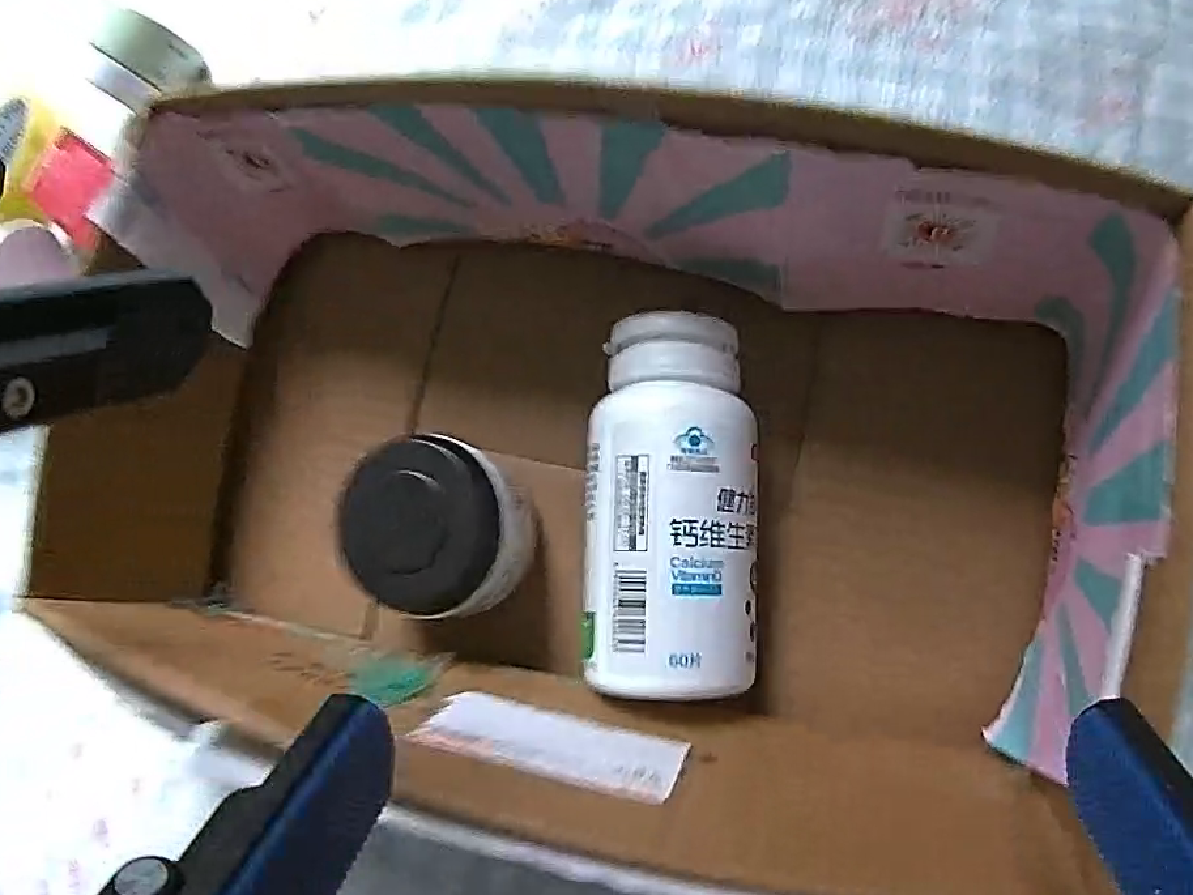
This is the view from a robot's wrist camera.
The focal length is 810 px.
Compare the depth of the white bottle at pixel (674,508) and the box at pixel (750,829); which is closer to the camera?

the box

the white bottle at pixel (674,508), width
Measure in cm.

5 centimetres

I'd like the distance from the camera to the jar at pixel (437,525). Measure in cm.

23 centimetres

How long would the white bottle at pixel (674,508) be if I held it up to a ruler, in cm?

12 centimetres

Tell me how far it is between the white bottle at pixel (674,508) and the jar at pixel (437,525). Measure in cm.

7 centimetres

